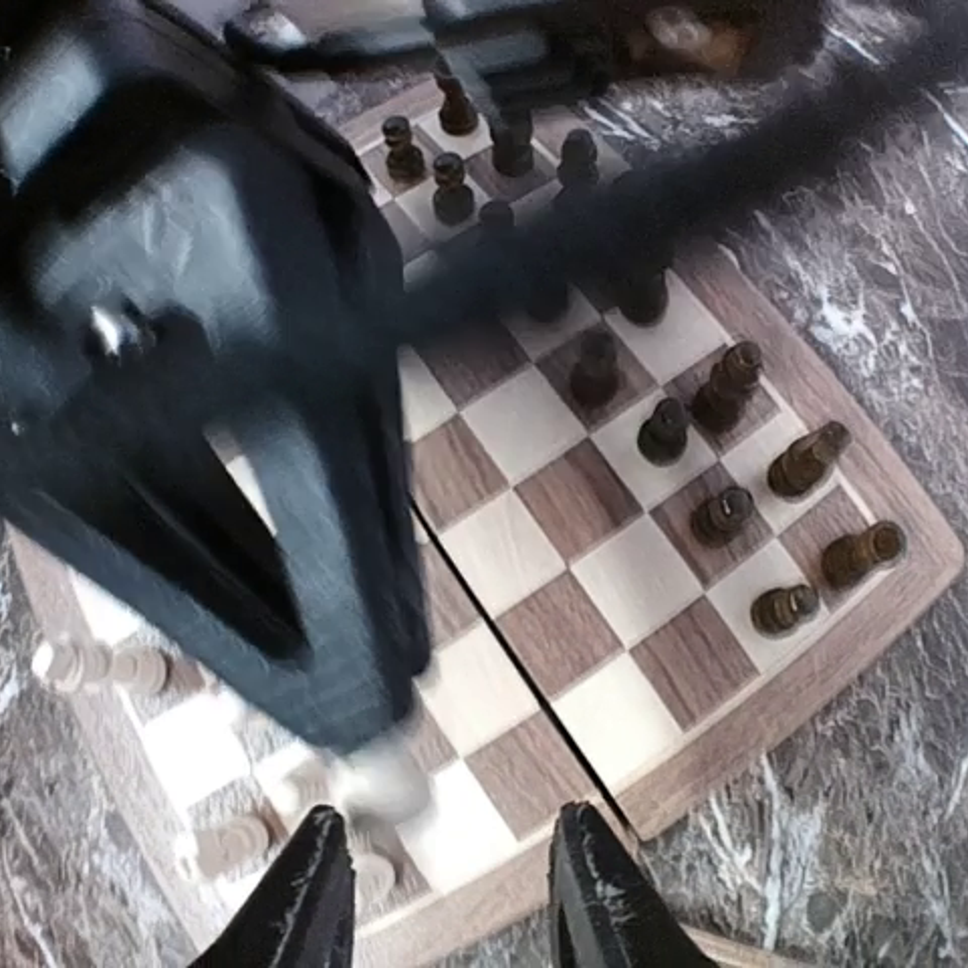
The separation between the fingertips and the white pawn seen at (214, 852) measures eleven centimetres.
